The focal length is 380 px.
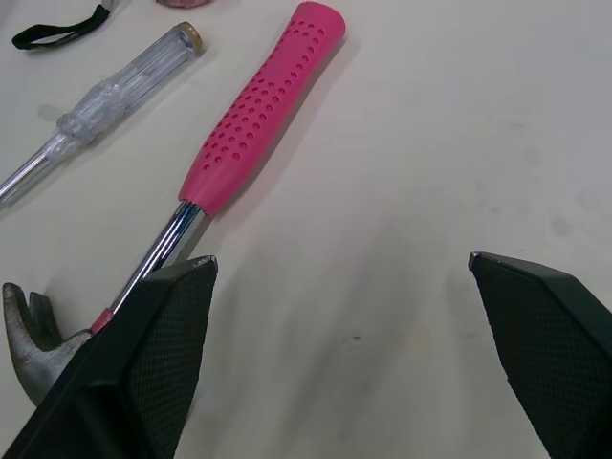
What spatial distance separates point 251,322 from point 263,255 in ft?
0.08

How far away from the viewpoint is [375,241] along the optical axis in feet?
0.43

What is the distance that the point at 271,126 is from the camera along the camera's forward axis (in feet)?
0.46

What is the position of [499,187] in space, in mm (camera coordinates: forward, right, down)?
(137, 70, -15)

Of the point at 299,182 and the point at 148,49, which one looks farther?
the point at 148,49

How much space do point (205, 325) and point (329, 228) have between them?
61mm

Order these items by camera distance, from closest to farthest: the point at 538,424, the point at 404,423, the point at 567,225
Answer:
the point at 538,424, the point at 404,423, the point at 567,225

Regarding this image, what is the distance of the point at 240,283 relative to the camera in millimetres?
131

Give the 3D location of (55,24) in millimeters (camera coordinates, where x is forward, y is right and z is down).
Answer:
(195, -132, -107)

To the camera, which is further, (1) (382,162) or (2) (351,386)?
(1) (382,162)

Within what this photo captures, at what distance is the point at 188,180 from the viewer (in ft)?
0.44

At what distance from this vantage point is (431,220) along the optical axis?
0.13m

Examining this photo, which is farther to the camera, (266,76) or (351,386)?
(266,76)

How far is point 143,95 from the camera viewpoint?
165 mm

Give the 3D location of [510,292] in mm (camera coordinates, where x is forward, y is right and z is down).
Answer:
(83, 45, 14)

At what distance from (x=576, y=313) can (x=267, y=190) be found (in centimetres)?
10.5

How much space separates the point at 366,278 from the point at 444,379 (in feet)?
0.13

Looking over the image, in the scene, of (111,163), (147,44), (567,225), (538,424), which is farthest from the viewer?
(147,44)

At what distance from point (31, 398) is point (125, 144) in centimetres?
10.0

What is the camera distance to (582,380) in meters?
0.06

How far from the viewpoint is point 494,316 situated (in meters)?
0.09

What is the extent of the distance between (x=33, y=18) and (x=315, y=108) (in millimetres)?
165

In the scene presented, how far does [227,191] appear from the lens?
13.4 centimetres
